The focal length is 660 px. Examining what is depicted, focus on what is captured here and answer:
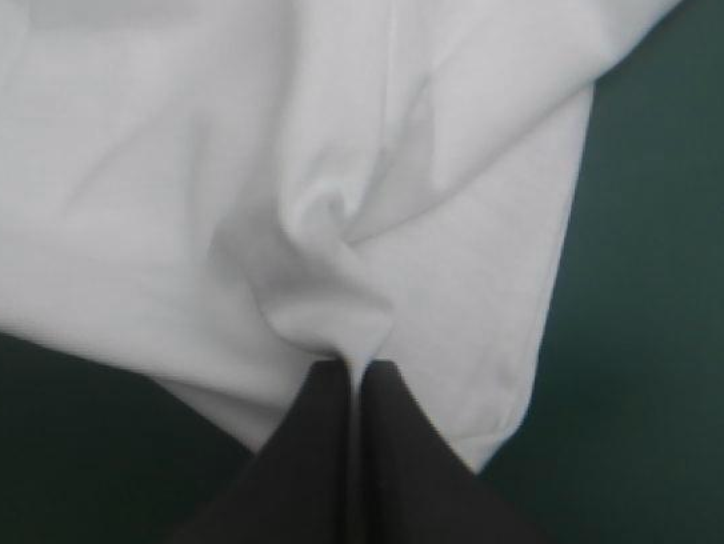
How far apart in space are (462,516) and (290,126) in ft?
0.30

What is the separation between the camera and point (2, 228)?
0.454 ft

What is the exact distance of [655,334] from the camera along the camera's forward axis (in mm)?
161

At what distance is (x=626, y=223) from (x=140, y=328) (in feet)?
0.38

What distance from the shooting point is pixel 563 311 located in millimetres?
163

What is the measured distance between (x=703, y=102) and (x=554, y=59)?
0.131ft

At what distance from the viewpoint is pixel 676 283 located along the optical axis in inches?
6.29

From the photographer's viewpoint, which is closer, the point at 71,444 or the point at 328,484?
the point at 328,484

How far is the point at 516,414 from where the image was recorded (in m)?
0.16

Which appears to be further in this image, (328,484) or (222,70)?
(222,70)

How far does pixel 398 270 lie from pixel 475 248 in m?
0.02

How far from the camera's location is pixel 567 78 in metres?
0.15

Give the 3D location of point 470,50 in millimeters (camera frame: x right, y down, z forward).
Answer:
(24, -50, 147)

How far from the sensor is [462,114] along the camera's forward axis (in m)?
0.15

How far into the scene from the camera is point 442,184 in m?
0.15

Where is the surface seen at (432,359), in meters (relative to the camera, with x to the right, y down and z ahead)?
(0.016, 0.020, 0.150)

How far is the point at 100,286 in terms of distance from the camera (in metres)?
0.14

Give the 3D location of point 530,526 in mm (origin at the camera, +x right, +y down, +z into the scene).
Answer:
(18, 27, 72)

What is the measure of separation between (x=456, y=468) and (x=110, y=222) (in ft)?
0.31

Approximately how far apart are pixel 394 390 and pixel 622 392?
0.08 metres
